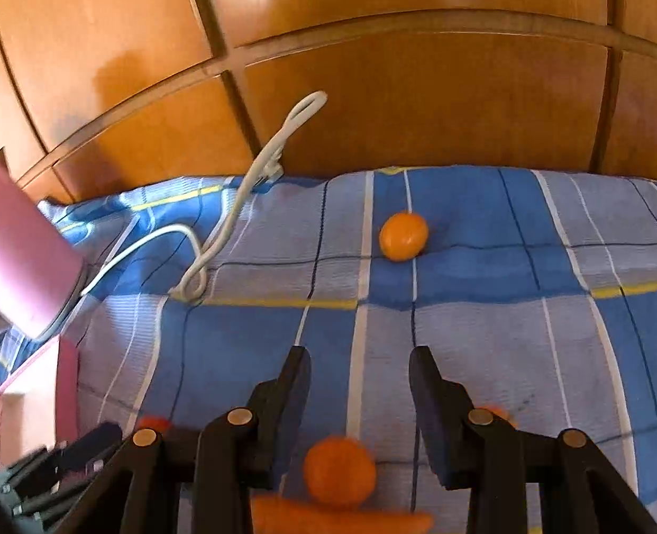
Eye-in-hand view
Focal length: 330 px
From the viewpoint of this photo, the surface at [339, 12] is twenty-two centimetres away.
Of the two, the surface at [450, 96] and the surface at [499, 409], the farther is the surface at [450, 96].
Measured from the camera, the closer of the surface at [313, 237] and the surface at [316, 475] is the surface at [316, 475].
Between the surface at [425, 37] and the surface at [297, 60], the one that lies farther from the camera is the surface at [297, 60].
As the crow flies, the surface at [425, 37] to the surface at [339, 12] is eight centimetres.
Straight-line distance, the surface at [499, 409] to the surface at [313, 237]: twenty centimetres.
